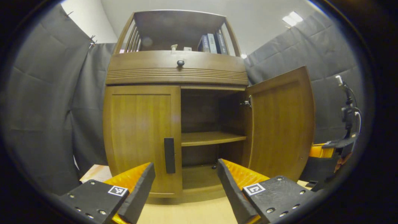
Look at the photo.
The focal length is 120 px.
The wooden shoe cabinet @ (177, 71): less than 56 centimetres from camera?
yes
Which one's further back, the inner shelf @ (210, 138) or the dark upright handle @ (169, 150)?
the inner shelf
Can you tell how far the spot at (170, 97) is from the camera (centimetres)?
40.5 centimetres
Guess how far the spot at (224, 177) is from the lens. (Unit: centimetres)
11.7 centimetres
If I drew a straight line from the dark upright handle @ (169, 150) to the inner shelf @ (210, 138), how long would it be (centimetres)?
19.2 centimetres
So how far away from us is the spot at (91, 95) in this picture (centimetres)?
73.1 centimetres
